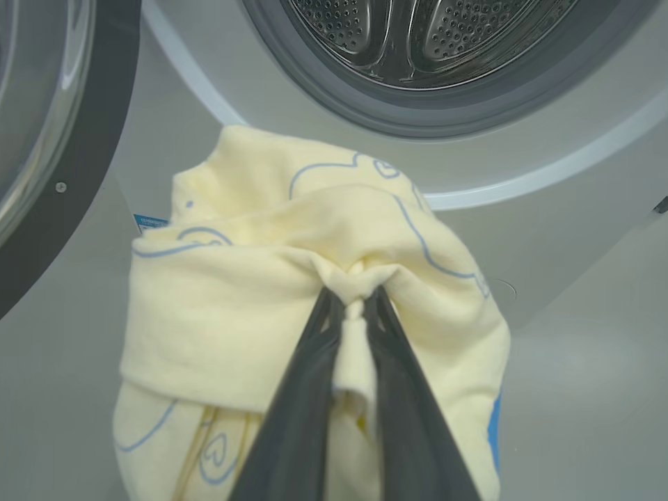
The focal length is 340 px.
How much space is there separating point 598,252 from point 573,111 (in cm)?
18.5

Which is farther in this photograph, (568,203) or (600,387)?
(600,387)

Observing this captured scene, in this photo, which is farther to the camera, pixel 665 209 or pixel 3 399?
pixel 665 209

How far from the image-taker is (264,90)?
30.9cm

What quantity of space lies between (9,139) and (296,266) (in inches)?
7.61

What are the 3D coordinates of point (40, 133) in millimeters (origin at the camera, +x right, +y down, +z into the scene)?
(-167, -67, 196)

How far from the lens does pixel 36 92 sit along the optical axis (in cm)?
18.5

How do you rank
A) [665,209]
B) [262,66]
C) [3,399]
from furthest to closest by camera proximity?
[665,209] > [3,399] > [262,66]

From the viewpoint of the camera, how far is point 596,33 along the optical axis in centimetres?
24.2

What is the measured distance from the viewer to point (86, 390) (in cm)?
41.4

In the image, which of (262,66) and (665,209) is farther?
(665,209)

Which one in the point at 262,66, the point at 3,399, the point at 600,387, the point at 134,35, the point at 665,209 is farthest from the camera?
the point at 665,209

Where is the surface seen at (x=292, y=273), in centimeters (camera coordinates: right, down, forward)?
(-1.2, 0.7, 10.1)

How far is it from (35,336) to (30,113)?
15.14 inches

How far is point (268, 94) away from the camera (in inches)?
12.26

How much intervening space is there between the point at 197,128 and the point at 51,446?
1.214 feet

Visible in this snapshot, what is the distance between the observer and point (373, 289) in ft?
0.308

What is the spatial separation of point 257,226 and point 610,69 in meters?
0.320

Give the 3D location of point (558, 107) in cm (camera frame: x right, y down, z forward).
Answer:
(19.7, -12.6, 28.6)

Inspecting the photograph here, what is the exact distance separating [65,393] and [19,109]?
361 mm

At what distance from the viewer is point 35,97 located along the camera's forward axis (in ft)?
0.609

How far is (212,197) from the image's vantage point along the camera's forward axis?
0.415 ft

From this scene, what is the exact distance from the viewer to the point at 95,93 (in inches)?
8.58
